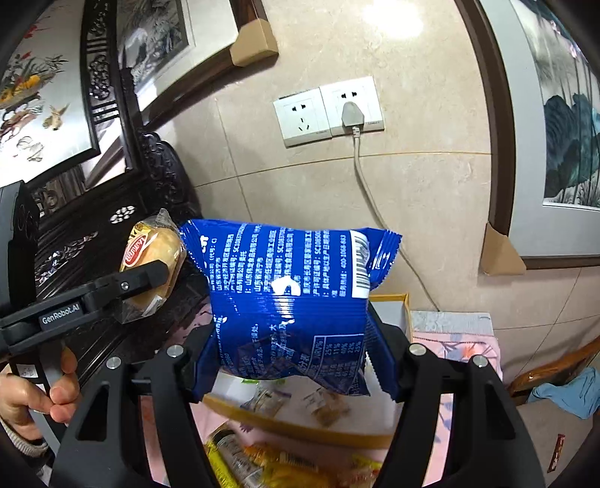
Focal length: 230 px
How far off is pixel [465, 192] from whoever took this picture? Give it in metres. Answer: 0.288 m
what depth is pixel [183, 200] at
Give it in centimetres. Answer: 44.0 cm
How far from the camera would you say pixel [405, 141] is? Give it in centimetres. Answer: 29.4 cm
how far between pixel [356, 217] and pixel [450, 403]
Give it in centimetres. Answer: 36.5 cm
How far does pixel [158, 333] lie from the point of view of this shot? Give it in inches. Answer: 17.6 in
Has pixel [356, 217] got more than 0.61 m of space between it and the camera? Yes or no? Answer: No
